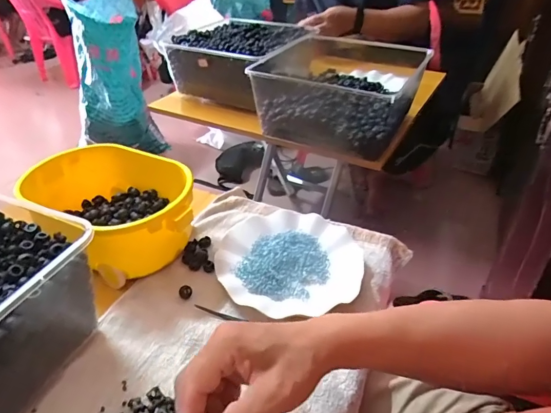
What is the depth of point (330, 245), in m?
0.526
